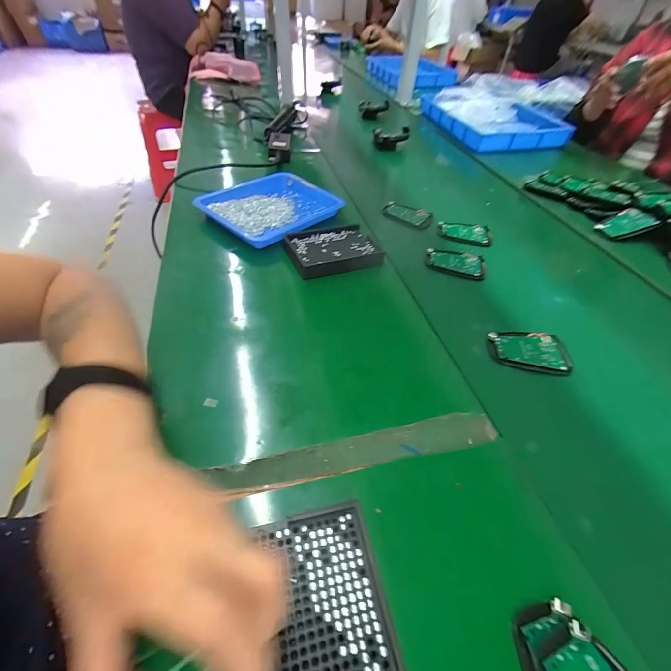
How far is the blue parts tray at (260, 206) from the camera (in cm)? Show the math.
Endpoints: (193, 200), (344, 204)
Physical span ≈ 27.3 cm
Apparent span = √((344 − 193)² + (204 − 200)²) = 151 px
Focal length ≈ 330 px
Distance = focal length × physical span / apparent span = 330 × 27.3 / 151 = 59.7 cm
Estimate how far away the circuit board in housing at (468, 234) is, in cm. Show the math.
Endpoints: (437, 228), (492, 238)
Physical span ≈ 10.4 cm
Apparent span = √((492 − 437)² + (238 − 228)²) = 56 px
Distance = focal length × physical span / apparent span = 330 × 10.4 / 56 = 61.3 cm
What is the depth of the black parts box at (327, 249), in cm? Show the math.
Endpoints: (289, 258), (373, 241)
Physical span ≈ 13.6 cm
Apparent span = √((373 − 289)² + (258 − 241)²) = 86 px
Distance = focal length × physical span / apparent span = 330 × 13.6 / 86 = 52.2 cm
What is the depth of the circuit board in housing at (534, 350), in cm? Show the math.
Endpoints: (486, 344), (569, 356)
Physical span ≈ 10.8 cm
Apparent span = √((569 − 486)² + (356 − 344)²) = 84 px
Distance = focal length × physical span / apparent span = 330 × 10.8 / 84 = 42.4 cm
